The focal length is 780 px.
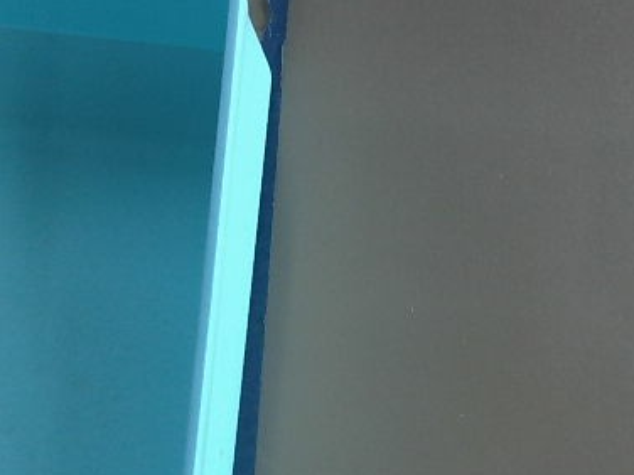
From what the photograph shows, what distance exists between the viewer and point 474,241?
33.4cm

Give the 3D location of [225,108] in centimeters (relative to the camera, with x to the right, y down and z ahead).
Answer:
(-2.7, -3.8, 24.0)

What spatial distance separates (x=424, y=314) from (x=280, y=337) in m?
0.064

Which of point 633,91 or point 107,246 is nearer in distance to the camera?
point 633,91

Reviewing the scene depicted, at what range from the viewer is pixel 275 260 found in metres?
0.344

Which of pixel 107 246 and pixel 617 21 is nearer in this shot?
pixel 617 21

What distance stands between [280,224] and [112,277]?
0.076 m

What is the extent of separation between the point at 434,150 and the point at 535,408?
12.2 centimetres

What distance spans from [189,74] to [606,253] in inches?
7.66

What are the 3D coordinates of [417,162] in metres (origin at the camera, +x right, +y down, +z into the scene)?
(0.043, -0.032, 0.336)

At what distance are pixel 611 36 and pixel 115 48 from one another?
21.1 cm

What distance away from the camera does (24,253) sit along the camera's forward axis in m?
0.354

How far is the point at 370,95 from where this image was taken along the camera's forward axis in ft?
1.106

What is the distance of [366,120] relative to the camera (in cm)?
33.8

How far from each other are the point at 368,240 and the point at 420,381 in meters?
0.066

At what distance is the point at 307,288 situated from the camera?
343 millimetres

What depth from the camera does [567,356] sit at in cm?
33.0

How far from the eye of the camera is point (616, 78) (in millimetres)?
325

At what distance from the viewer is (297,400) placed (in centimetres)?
34.4

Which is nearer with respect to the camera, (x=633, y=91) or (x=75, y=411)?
(x=633, y=91)

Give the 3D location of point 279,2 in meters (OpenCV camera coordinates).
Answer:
(-0.016, -0.100, 0.341)
